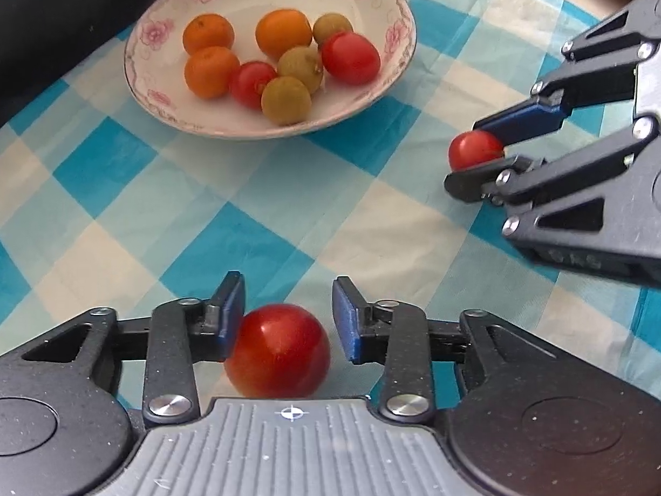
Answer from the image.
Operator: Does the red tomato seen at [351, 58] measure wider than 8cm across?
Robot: No
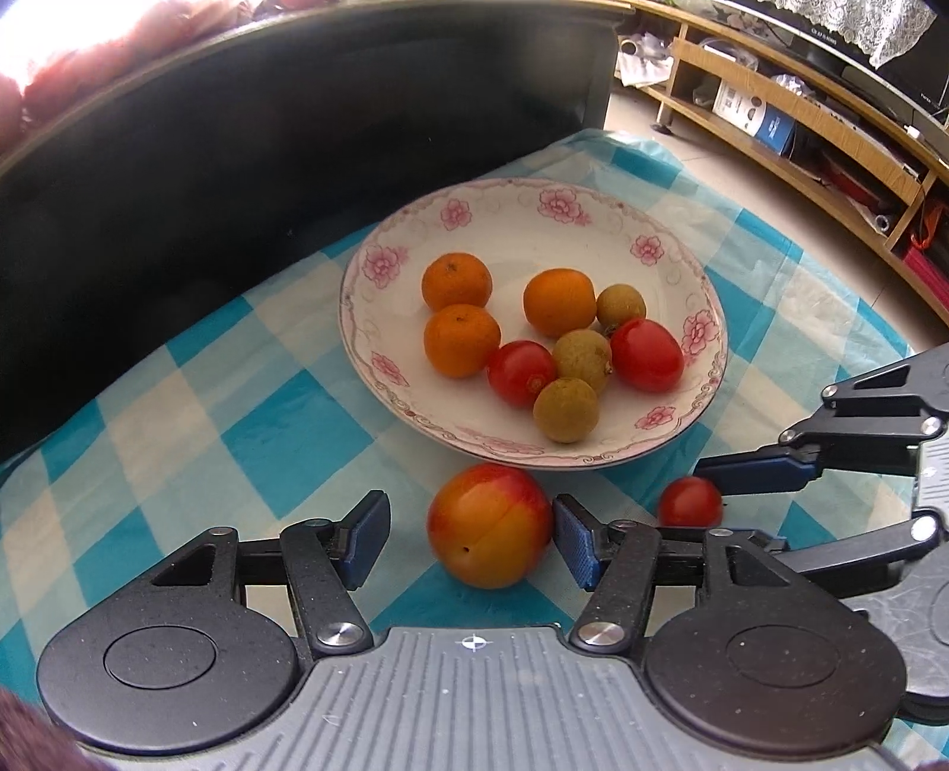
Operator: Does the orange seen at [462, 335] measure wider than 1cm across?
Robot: Yes
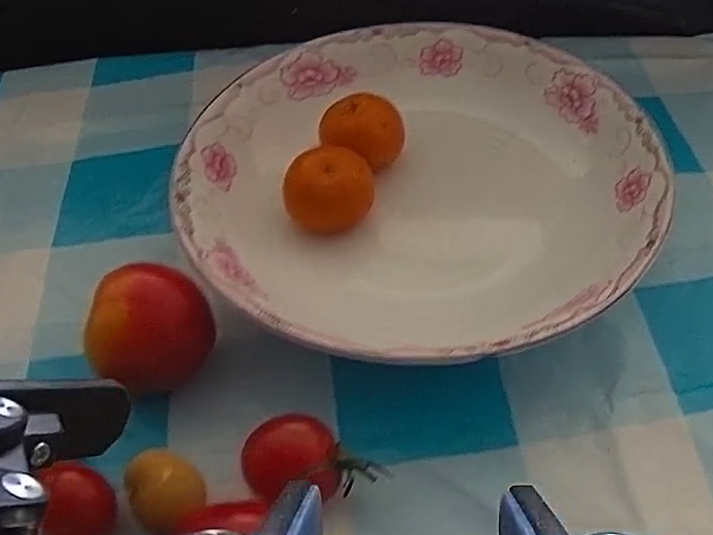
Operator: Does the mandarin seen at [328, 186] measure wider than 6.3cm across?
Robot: No
